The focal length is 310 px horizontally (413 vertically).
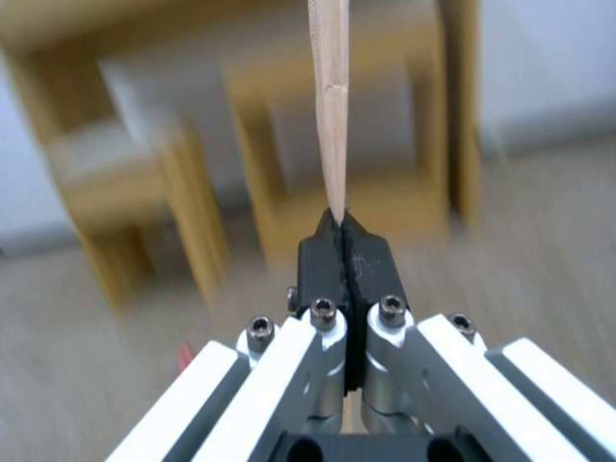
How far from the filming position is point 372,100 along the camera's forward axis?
3.954 ft

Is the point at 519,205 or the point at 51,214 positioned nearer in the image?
the point at 519,205

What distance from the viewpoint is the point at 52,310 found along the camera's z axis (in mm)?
1132

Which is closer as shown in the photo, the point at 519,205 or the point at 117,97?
the point at 519,205

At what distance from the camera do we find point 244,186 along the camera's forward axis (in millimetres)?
1451

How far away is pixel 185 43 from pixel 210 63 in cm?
10.5

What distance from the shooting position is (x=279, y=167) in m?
1.270

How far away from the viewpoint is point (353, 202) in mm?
951

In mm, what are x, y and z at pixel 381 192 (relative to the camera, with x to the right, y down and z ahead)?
(222, -87, 951)

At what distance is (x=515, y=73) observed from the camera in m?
1.141

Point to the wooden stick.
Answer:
(329,96)

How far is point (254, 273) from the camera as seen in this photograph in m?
0.974

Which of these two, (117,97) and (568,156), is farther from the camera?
(117,97)

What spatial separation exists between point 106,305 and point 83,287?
0.245 meters

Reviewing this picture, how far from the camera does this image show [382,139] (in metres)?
1.254

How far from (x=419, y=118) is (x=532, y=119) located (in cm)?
56.2

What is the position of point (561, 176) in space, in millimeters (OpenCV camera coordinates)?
(809, -131, 993)

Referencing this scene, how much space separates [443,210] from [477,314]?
276mm
